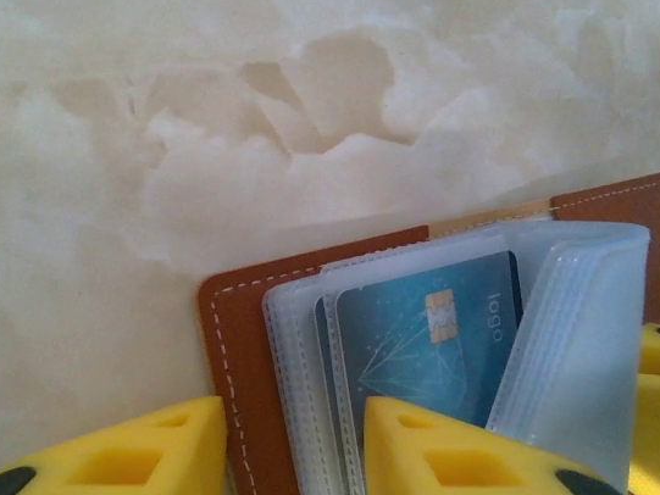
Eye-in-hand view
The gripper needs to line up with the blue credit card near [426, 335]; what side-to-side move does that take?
Right: 2.6 centimetres

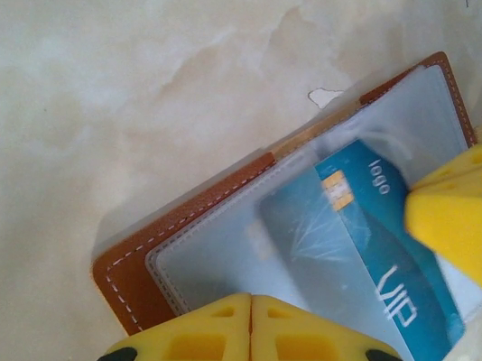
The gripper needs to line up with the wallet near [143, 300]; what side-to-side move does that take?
Left: 2.6 centimetres

